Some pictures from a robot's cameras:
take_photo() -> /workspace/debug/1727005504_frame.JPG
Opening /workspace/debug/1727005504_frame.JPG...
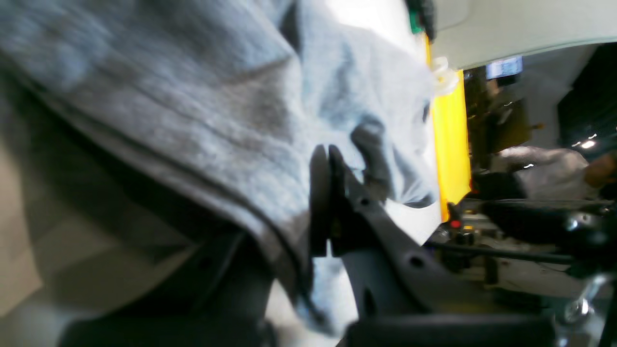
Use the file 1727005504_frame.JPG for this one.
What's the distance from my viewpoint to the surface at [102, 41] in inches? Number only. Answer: 3.3
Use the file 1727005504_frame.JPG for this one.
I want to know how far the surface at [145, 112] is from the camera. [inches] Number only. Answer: 3.4
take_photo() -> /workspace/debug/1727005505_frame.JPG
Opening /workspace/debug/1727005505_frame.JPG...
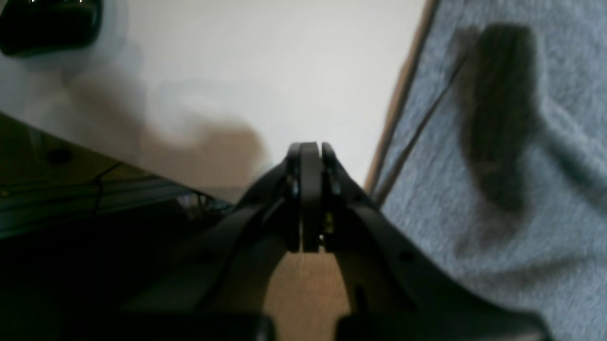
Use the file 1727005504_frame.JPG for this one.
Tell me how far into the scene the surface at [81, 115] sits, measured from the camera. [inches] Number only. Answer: 3.2
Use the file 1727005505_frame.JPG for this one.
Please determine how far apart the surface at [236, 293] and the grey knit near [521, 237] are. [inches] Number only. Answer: 6.1
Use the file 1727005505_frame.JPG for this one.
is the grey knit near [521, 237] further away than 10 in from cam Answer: no
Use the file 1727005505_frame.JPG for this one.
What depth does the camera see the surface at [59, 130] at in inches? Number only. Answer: 7.9
